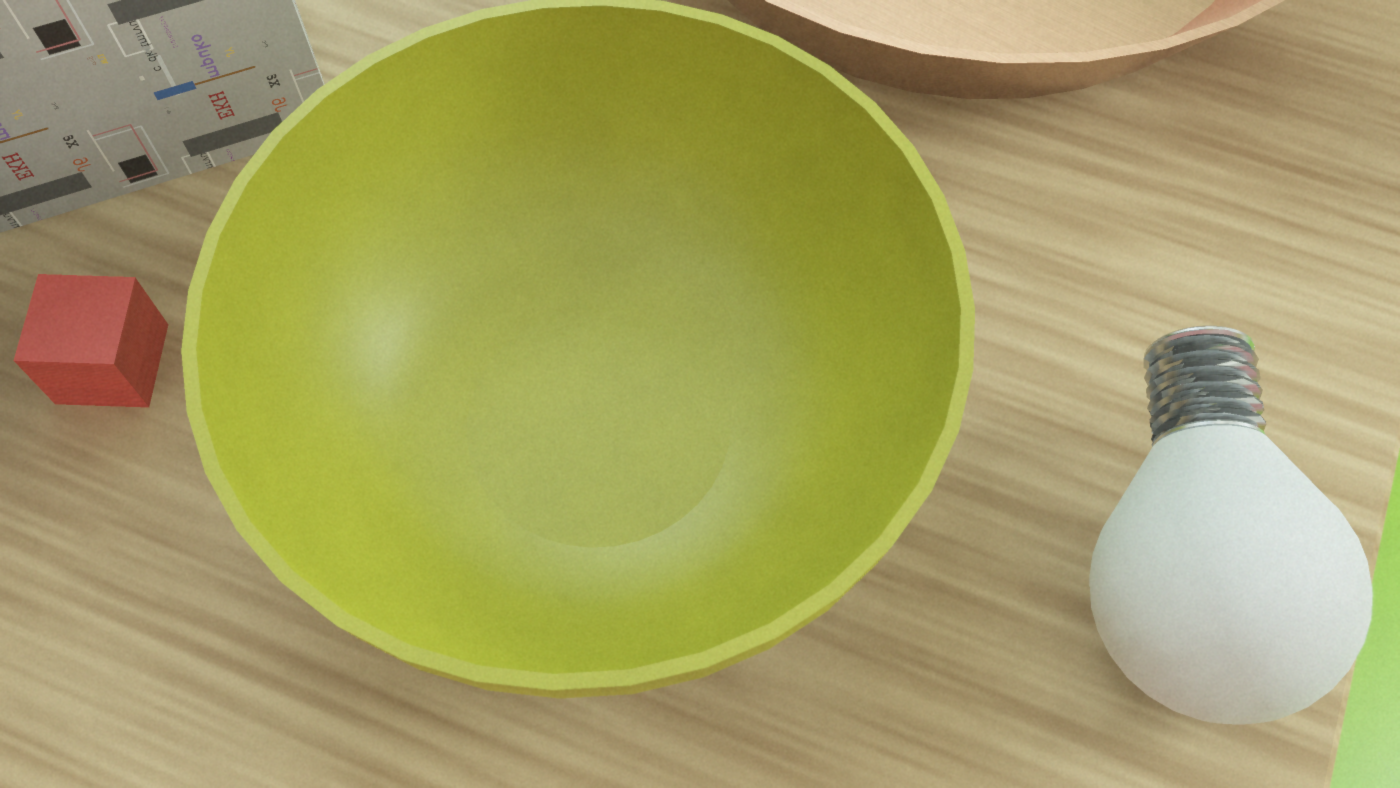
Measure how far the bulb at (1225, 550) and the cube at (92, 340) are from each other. The distance is about 26.3 cm.
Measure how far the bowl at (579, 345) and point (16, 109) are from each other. The distance is about 15.0 cm.
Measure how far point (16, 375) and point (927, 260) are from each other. The distance is about 23.4 cm.
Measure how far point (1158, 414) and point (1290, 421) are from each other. The distance is about 5.6 cm.
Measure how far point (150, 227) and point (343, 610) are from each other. The distance is about 16.6 cm.
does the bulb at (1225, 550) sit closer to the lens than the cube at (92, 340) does Yes
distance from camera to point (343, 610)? Close to 26.4 cm.
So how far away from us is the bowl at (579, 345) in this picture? The depth is 36.0 cm.
